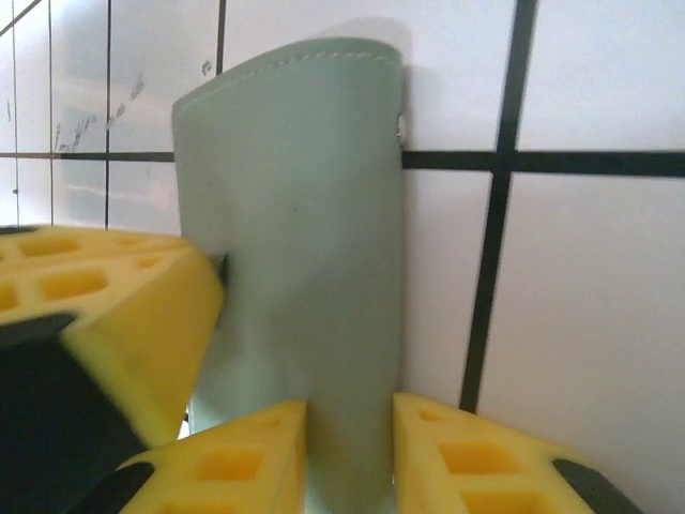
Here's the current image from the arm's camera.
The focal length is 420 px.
> Estimate the distance between the camera and the surface at <491, 137>.
A: 0.124 m B: 0.079 m C: 0.194 m
B
> Let me know the depth of the surface at <532, 411>.
A: 0.076 m B: 0.029 m C: 0.124 m D: 0.047 m
A
> how far apart the surface at <177, 419> and the surface at <374, 471>
A: 0.028 m B: 0.066 m C: 0.043 m
C
> Tell me how far into the scene the surface at <365, 216> sits, measured from the camera.
A: 0.023 m B: 0.085 m C: 0.166 m D: 0.044 m
B
